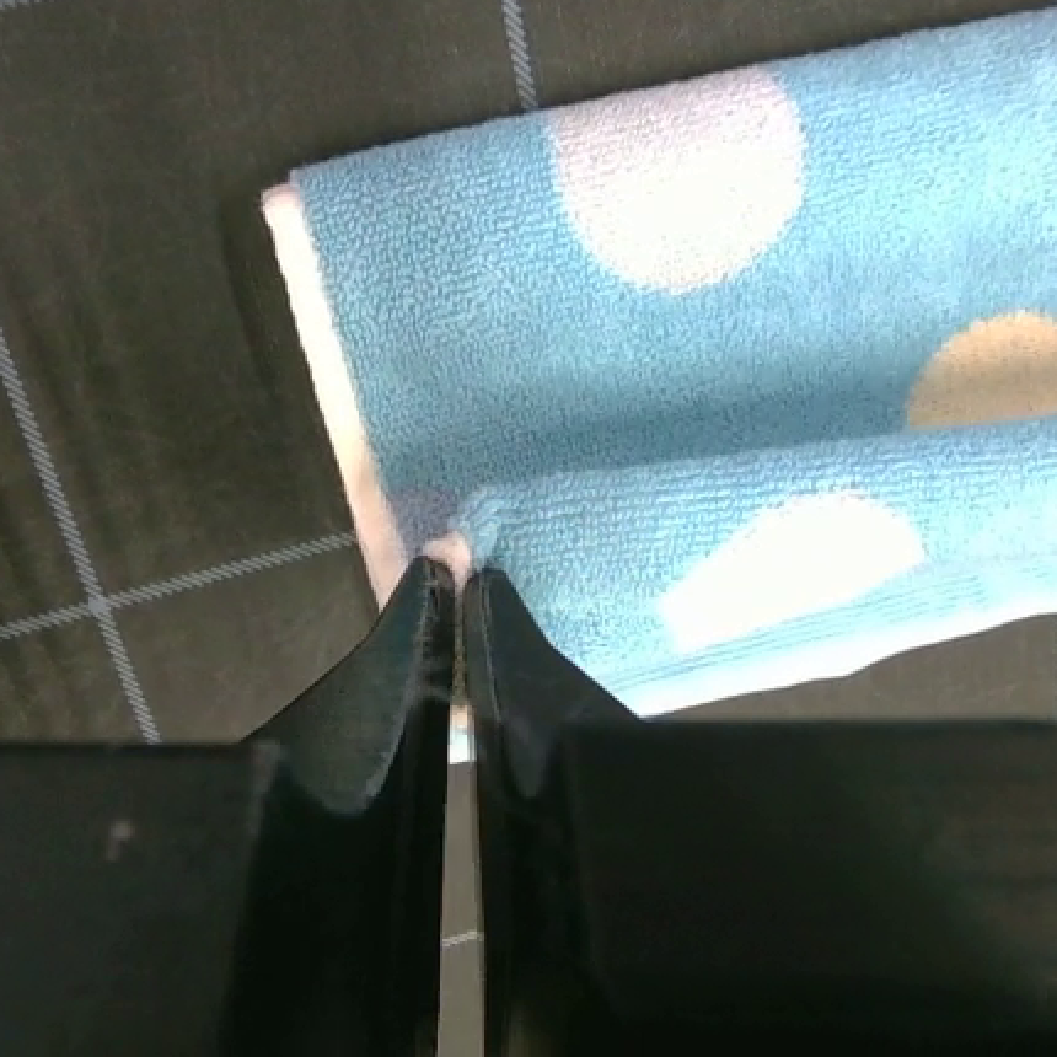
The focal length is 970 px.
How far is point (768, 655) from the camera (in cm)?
18.3
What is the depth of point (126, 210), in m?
0.171
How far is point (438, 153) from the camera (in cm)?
16.9
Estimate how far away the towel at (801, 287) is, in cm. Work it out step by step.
Real size ≈ 11.7 cm
Edge pixels: (758, 68), (876, 658)
Size in the image = √((876 − 758)² + (658 − 68)²) = 602 px
Depth = focal length × real size / size in the image = 970 × 11.7 / 602 = 18.9 cm
